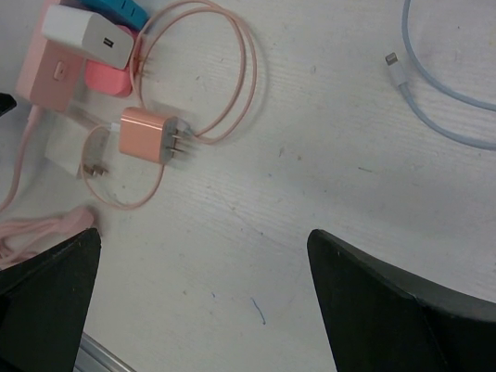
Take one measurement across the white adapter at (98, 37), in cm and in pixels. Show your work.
Physical size ≈ 7.5 cm
Edges: (45, 20), (132, 49)
Size in the image = √((132 − 45)² + (49 − 20)²) = 92 px
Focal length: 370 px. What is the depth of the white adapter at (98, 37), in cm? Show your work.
Distance = focal length × physical size ÷ size in the image = 370 × 7.5 ÷ 92 = 30.2 cm
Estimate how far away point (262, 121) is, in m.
0.292
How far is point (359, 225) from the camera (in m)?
0.262
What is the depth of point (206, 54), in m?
0.313
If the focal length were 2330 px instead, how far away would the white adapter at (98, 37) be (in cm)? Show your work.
Distance = focal length × physical size ÷ size in the image = 2330 × 7.5 ÷ 92 = 189.9 cm
